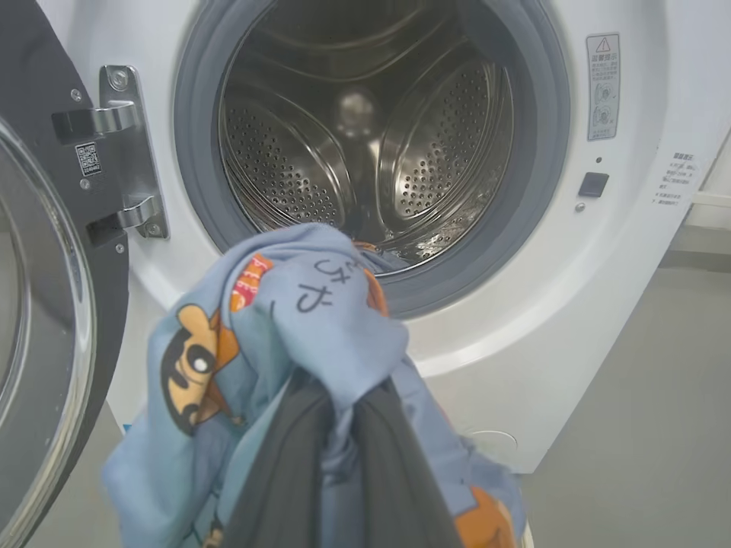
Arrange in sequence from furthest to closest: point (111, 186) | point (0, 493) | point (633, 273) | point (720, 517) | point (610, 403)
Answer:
point (610, 403) → point (720, 517) → point (633, 273) → point (111, 186) → point (0, 493)

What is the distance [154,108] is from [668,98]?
0.39m

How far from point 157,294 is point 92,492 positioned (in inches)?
13.96

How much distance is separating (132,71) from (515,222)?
33.1 cm

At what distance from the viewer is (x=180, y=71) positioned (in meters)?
0.25

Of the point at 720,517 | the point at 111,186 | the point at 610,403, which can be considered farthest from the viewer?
the point at 610,403

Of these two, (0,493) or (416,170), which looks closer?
(0,493)

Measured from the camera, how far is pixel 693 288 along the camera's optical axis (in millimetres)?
1110

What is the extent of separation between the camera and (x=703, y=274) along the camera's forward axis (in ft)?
3.91

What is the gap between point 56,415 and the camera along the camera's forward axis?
0.18m

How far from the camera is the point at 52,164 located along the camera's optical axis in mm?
200

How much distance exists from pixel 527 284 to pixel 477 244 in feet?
0.21

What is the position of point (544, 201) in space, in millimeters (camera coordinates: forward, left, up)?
(334, -160, 65)

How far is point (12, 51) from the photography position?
0.543 ft

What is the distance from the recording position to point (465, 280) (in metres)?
0.37

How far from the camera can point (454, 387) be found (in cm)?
42.7

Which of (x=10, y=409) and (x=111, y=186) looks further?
(x=111, y=186)

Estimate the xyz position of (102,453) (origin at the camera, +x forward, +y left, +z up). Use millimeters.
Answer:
(512, 380, -260)

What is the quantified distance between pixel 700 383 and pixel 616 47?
79.8cm

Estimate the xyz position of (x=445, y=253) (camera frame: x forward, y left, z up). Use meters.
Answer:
(0.403, -0.085, 0.021)

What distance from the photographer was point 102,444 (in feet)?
1.71

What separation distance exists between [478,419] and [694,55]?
0.41 m

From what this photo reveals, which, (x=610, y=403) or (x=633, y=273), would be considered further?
(x=610, y=403)
